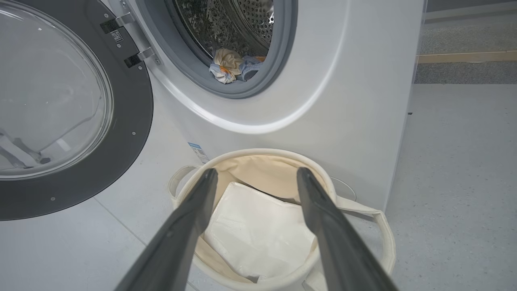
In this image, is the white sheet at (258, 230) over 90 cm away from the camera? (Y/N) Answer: N
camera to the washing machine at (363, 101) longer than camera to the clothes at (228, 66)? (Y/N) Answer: N
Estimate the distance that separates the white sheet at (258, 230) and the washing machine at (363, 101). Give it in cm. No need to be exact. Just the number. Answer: 33
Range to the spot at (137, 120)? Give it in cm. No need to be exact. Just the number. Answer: 48
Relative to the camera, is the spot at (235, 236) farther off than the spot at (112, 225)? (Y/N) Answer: N
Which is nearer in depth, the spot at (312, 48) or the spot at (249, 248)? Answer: spot at (312, 48)
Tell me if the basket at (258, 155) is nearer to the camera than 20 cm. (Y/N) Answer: N
